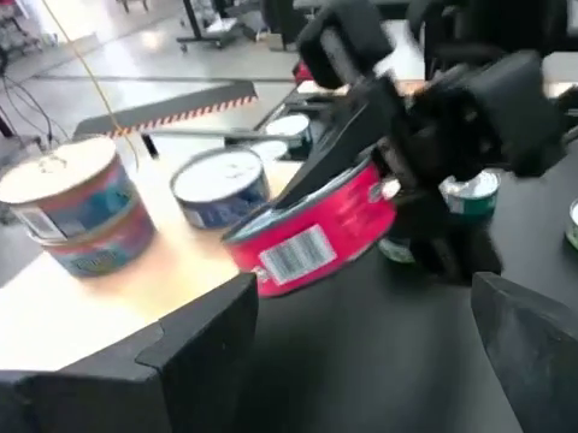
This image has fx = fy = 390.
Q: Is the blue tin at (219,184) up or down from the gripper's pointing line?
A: Down.
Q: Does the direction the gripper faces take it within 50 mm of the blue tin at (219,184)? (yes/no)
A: No.
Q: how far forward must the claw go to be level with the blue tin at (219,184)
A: 0.233 m.
